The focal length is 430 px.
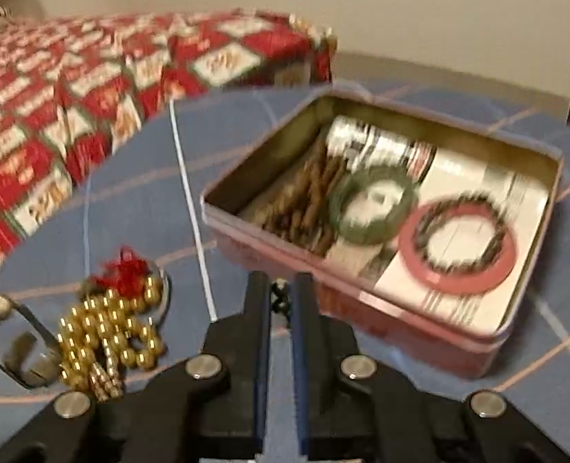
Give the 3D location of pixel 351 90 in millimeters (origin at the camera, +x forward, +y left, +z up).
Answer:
(392, -66, 137)

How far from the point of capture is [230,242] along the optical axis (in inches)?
10.19

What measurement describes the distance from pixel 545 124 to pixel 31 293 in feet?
1.45

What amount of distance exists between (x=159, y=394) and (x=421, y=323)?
145mm

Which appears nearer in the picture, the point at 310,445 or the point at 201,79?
the point at 310,445

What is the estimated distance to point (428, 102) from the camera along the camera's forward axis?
352 mm

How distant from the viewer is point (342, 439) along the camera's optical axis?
0.07 metres

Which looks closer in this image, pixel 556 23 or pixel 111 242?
pixel 111 242

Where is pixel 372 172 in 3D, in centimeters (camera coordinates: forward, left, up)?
(30.3, -6.5, 4.2)

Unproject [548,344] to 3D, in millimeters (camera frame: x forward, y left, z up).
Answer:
(198, -147, -68)

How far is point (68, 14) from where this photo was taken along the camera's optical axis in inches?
75.78

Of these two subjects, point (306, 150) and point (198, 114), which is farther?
point (198, 114)

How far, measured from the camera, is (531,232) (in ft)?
0.80

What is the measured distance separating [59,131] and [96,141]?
0.07m

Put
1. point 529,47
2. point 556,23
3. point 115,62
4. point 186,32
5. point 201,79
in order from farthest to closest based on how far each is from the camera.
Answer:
point 529,47 > point 556,23 > point 186,32 > point 115,62 > point 201,79

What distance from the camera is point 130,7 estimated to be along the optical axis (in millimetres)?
1960

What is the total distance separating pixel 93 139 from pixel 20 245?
0.517 ft

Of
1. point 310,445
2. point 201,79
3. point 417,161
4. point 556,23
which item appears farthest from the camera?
point 556,23

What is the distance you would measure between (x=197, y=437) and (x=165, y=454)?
0.45 inches

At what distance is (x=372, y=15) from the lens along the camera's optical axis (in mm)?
1323

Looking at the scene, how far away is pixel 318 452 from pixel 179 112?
0.39 metres

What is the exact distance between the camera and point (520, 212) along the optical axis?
0.848 feet

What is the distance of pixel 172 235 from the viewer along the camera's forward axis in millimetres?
310
